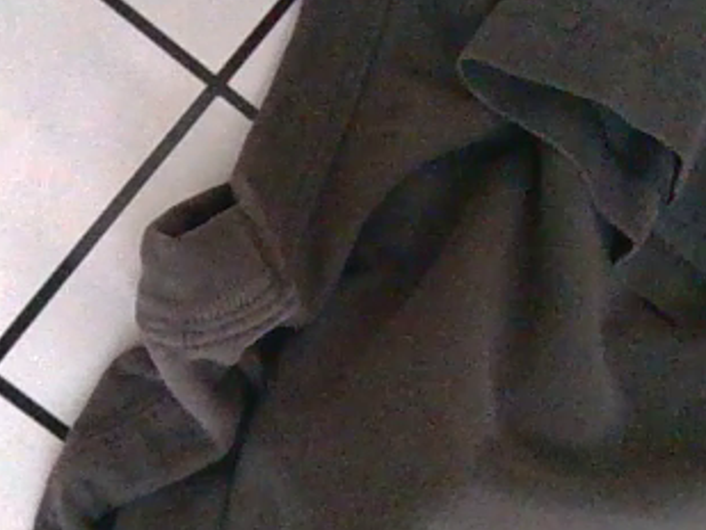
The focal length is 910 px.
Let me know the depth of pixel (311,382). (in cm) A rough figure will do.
23 cm
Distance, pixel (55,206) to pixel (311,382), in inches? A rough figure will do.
3 in
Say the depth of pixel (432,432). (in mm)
217 mm
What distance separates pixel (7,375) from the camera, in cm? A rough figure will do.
22 cm
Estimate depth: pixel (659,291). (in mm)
274 mm
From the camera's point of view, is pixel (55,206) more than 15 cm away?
Yes
